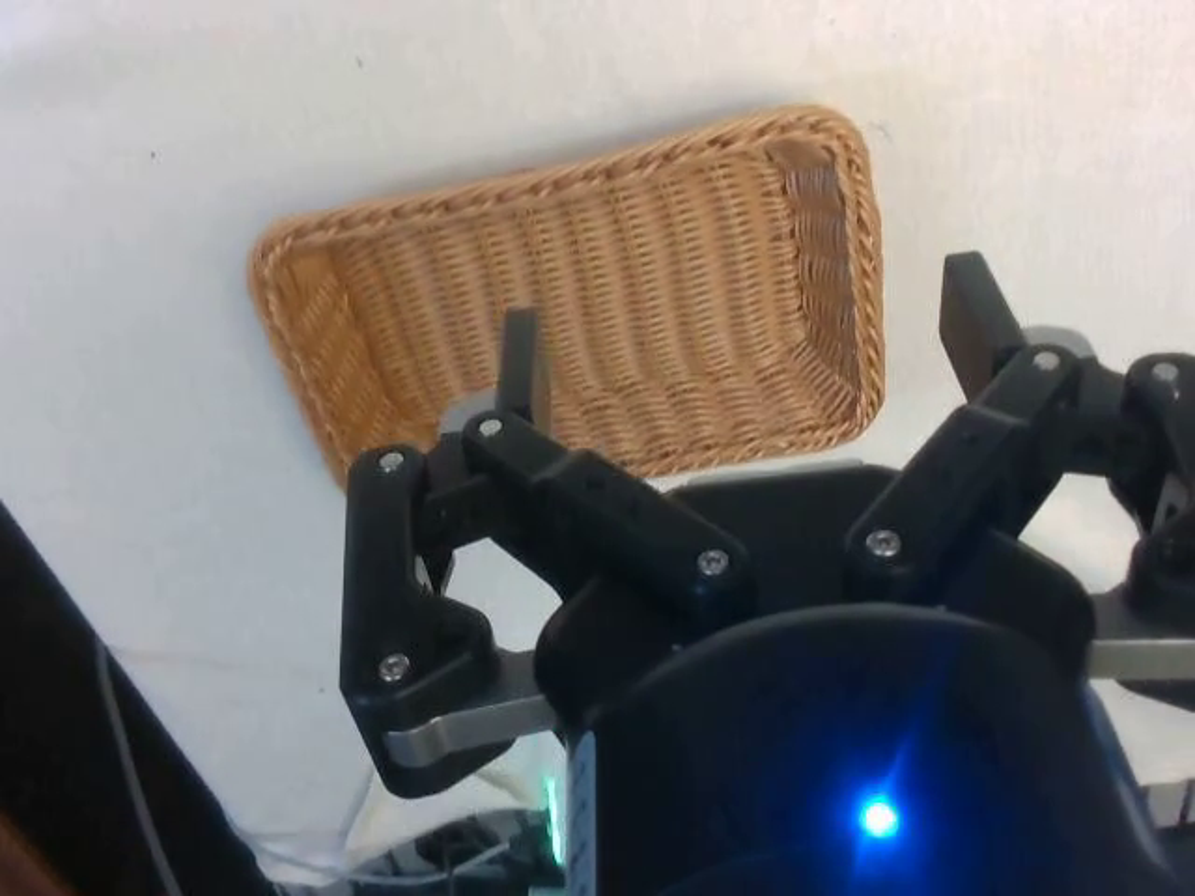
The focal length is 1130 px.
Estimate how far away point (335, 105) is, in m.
0.548
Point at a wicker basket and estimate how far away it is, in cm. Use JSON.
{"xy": [699, 266], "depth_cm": 60.2}
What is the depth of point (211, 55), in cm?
52.9
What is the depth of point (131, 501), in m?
0.698
